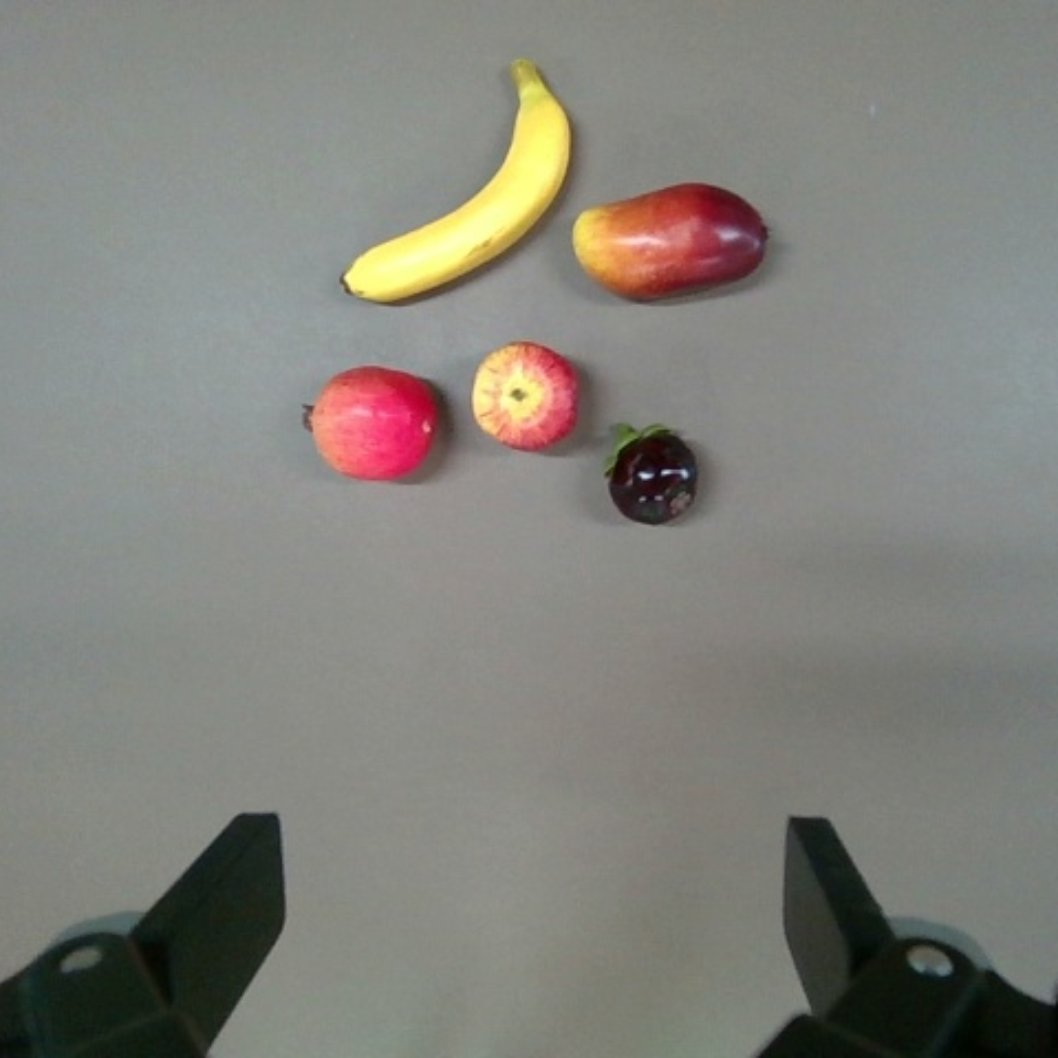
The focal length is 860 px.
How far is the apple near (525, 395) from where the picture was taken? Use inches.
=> Around 21.0 inches
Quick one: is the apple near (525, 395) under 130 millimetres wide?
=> Yep
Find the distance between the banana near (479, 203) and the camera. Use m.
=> Around 0.554 metres
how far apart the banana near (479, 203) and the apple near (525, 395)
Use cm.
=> Around 13.4 centimetres
